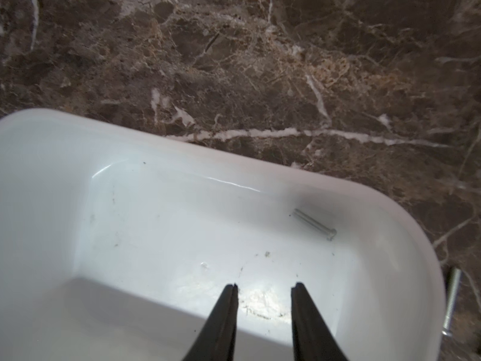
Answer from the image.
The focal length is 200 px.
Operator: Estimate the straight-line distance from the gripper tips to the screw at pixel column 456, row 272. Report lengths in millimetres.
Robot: 143mm
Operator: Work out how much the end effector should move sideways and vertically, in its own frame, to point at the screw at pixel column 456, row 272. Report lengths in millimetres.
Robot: 135mm right; 28mm down
